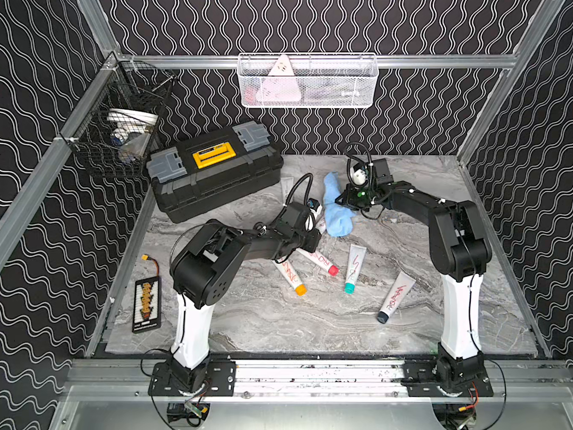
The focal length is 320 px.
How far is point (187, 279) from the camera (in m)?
0.530
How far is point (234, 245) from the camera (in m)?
0.547
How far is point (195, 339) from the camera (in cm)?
60.0
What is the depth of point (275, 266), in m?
0.933
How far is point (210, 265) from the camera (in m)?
0.541
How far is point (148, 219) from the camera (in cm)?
107.7
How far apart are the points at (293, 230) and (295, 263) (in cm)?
19.9
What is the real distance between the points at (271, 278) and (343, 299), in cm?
21.4
